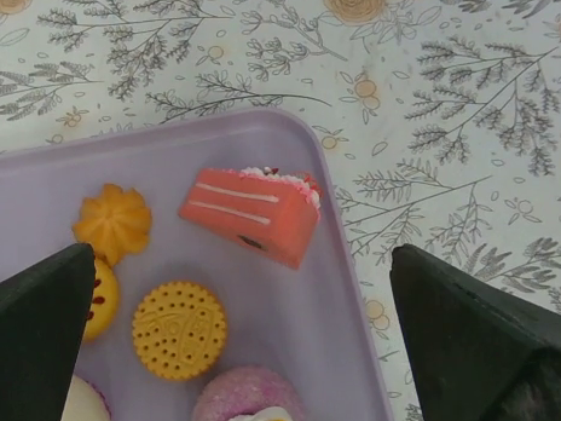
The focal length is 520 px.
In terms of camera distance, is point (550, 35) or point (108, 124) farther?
point (550, 35)

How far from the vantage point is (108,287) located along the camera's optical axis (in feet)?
0.871

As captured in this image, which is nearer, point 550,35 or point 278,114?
point 278,114

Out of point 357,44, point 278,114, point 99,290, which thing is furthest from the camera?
point 357,44

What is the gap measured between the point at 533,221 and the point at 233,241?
6.61 inches

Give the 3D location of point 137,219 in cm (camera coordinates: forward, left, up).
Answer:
(27.6, 7.7, -0.5)

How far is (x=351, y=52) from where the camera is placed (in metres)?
0.323

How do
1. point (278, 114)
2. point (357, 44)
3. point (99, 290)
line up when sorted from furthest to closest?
point (357, 44), point (278, 114), point (99, 290)

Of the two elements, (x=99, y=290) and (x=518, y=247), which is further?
(x=518, y=247)

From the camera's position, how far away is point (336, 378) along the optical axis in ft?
0.886

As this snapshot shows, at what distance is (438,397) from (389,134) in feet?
0.697

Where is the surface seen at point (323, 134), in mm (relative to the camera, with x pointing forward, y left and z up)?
(308, -24, 44)

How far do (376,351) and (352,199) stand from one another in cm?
8.3

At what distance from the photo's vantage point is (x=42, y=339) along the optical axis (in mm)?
111

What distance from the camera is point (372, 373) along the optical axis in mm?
267

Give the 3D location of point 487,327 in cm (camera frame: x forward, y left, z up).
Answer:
(9.4, -3.6, -2.0)

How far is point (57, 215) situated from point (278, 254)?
12.4cm

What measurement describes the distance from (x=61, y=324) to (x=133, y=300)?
0.505 ft

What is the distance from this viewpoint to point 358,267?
0.947 feet

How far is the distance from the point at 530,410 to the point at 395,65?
27.1cm

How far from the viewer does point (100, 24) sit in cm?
31.7

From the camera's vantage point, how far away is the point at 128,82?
1.010 feet

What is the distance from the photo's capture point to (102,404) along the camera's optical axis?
0.239 meters
